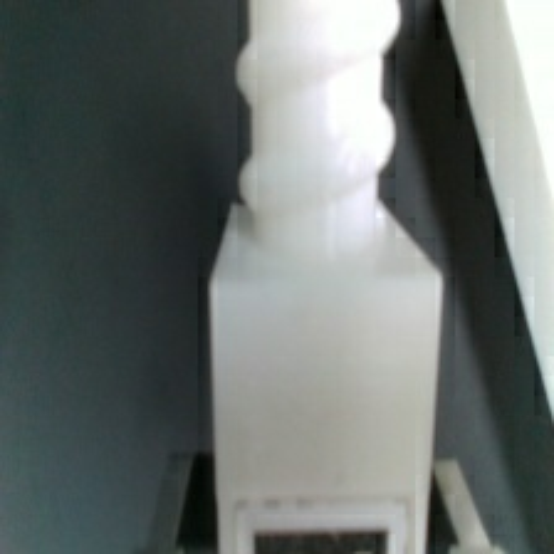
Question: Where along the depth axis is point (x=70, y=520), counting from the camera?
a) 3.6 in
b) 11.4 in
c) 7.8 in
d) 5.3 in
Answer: d) 5.3 in

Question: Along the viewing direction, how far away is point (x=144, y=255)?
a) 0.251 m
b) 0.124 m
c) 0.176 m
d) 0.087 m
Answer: b) 0.124 m

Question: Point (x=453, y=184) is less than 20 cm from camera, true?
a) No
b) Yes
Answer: b) Yes

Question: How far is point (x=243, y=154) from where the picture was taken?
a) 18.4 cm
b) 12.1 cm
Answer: b) 12.1 cm

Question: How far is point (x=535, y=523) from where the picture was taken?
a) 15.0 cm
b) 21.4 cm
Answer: a) 15.0 cm

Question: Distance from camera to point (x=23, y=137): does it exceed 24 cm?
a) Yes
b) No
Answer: b) No

